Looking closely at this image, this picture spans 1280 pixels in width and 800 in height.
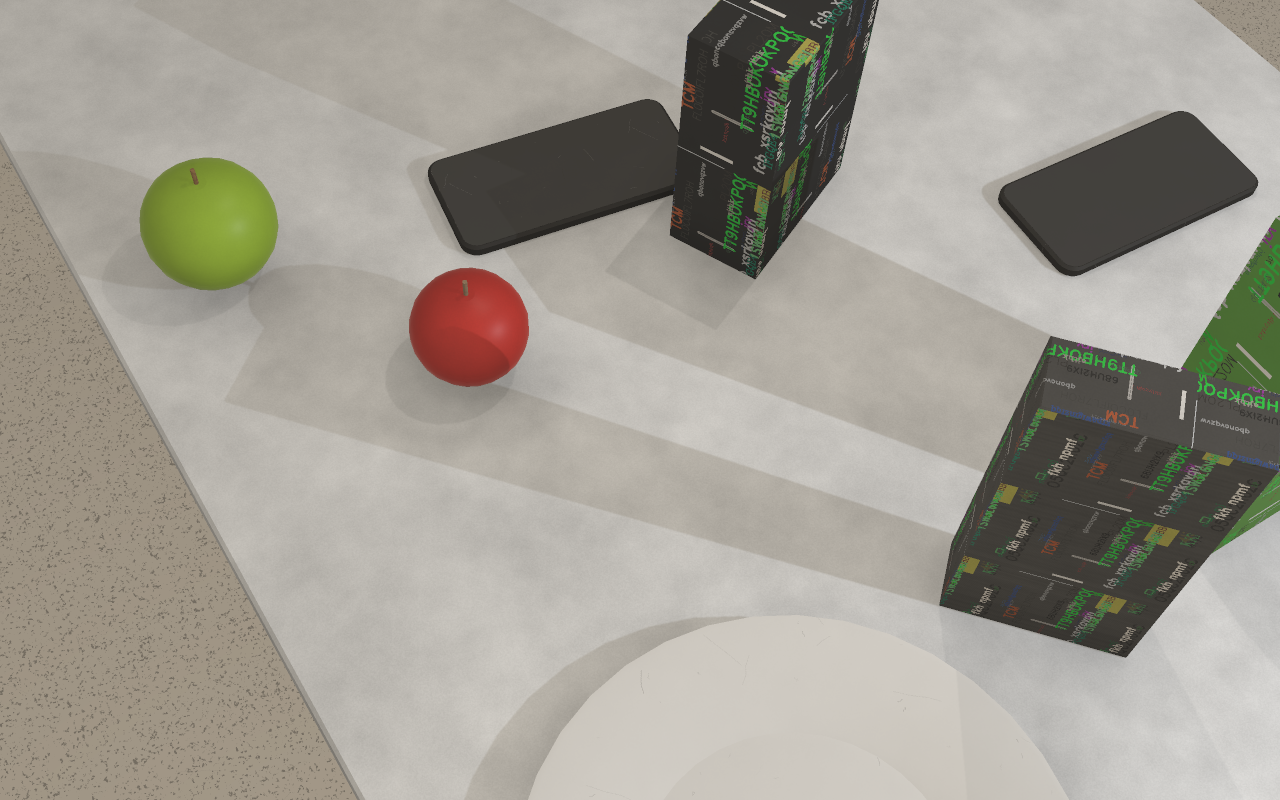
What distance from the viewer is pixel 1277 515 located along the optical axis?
0.75 m

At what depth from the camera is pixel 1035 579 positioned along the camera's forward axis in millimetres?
668

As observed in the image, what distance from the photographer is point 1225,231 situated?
2.810 ft

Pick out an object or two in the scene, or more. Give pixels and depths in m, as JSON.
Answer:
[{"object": "phone", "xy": [1126, 192], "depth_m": 0.859}]

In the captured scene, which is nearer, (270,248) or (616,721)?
(616,721)

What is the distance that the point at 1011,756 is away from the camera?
2.161 ft

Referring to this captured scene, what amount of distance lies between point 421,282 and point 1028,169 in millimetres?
373

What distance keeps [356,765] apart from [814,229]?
40.0 cm

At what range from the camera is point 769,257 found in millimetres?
825

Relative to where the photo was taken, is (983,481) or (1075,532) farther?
(983,481)

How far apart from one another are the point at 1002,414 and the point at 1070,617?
0.13 meters

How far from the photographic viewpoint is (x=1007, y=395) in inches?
30.94

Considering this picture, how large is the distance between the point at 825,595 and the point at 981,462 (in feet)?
0.39

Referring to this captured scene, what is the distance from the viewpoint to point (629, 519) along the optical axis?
28.92 inches

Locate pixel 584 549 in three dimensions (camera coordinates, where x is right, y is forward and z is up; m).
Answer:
(-0.028, 0.724, -0.075)

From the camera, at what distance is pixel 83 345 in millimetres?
1557

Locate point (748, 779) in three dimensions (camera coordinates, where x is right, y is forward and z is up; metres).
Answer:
(0.050, 0.659, -0.174)

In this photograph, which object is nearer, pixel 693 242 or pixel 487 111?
pixel 693 242
